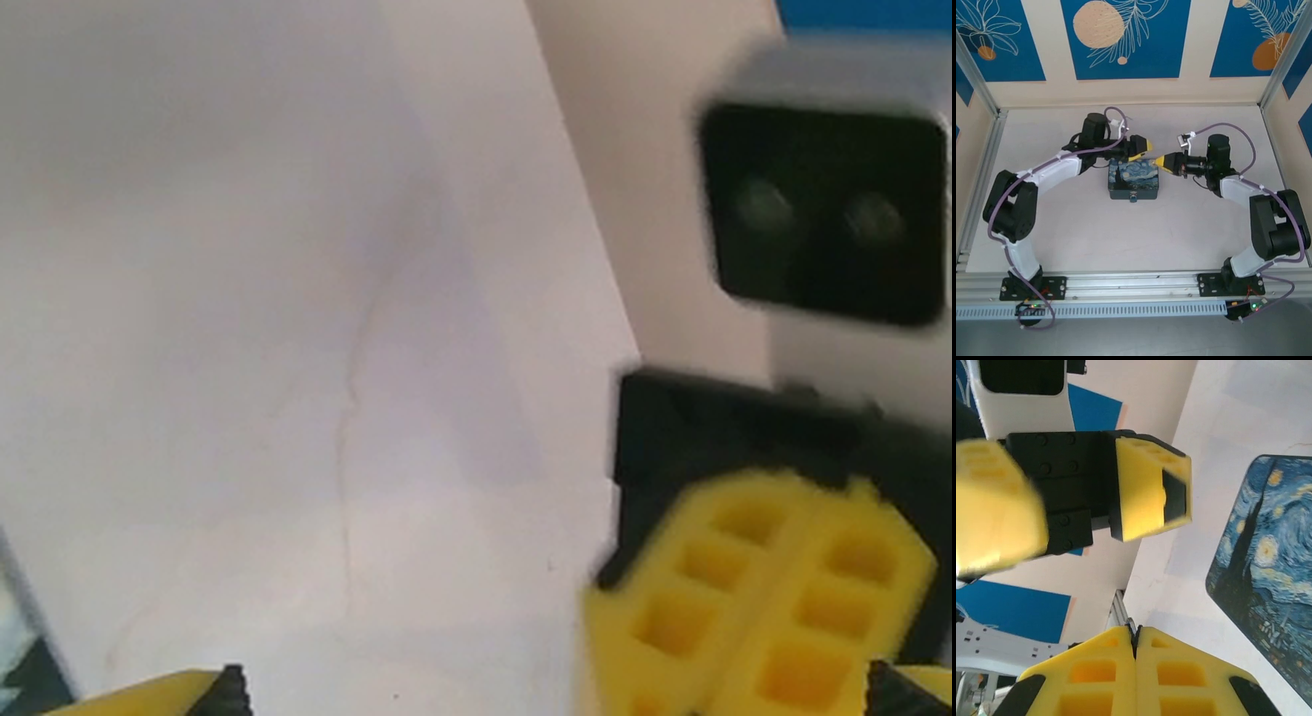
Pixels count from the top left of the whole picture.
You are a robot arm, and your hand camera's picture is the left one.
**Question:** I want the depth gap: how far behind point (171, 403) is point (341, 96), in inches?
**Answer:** 4.0 inches.

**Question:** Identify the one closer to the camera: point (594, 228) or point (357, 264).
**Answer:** Point (357, 264).

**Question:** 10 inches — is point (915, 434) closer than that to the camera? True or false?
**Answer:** True.

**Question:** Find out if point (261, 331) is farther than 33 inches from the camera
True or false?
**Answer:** False.

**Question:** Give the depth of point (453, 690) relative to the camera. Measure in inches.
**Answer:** 16.7 inches.

